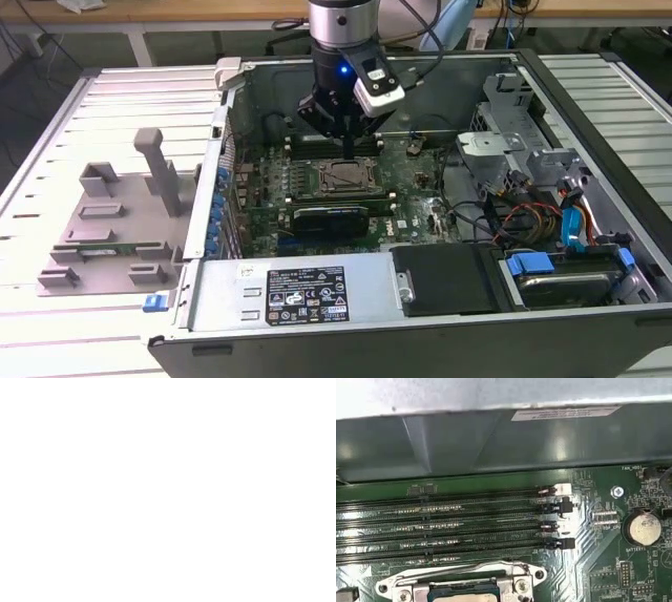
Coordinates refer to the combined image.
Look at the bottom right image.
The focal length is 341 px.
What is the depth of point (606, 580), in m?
0.213
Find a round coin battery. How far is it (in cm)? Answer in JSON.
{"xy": [642, 527], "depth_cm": 20.6}
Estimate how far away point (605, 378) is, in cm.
5.5
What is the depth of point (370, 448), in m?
0.133
